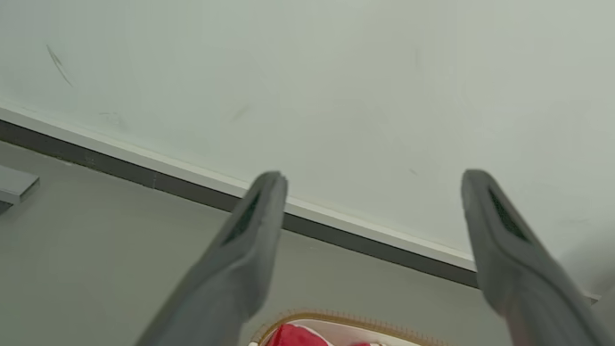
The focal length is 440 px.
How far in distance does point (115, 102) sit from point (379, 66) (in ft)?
1.311

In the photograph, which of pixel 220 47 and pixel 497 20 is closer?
pixel 497 20

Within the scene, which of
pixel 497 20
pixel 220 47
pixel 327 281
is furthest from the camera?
pixel 327 281

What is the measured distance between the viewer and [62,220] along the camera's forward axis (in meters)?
0.675

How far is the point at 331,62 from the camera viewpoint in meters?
0.592

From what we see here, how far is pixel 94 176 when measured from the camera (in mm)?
754

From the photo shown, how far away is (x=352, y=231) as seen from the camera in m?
0.749

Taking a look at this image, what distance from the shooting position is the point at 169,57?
0.627 meters

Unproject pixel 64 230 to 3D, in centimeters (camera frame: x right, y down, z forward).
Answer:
(-34.3, 8.1, 66.5)

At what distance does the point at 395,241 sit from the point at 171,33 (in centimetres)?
47.9

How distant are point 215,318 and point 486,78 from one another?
574 millimetres

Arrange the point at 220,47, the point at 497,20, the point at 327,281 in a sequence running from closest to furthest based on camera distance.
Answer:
the point at 497,20 → the point at 220,47 → the point at 327,281

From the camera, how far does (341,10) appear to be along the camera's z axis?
0.547 m

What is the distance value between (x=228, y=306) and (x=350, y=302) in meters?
0.652

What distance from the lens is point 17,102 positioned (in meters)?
0.713

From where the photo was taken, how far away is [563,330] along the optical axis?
0.200 ft

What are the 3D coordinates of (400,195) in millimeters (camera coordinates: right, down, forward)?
(154, 37, 706)

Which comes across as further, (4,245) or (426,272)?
(426,272)

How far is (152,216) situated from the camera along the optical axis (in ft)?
2.381

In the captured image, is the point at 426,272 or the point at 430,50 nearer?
the point at 430,50

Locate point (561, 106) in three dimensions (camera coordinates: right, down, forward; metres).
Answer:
(0.357, -0.093, 0.569)

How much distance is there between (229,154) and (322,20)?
26.7cm

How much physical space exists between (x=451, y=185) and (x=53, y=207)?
23.75 inches
